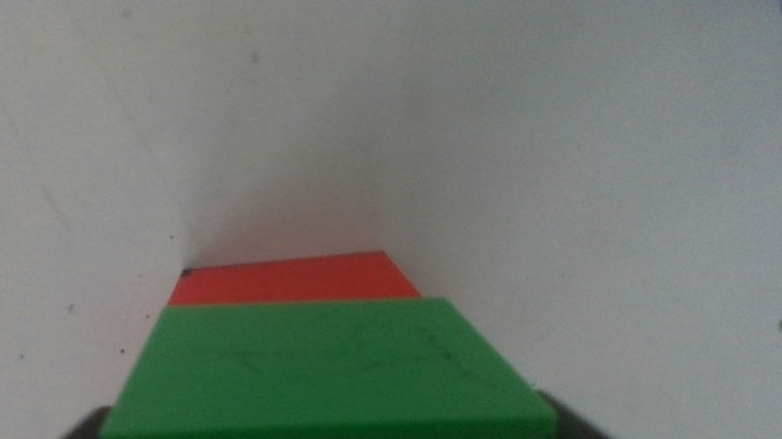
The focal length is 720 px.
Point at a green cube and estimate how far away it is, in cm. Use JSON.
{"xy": [327, 427], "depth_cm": 9.2}
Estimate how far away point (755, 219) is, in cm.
18.1
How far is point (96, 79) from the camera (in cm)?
16.6
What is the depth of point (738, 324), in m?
0.186
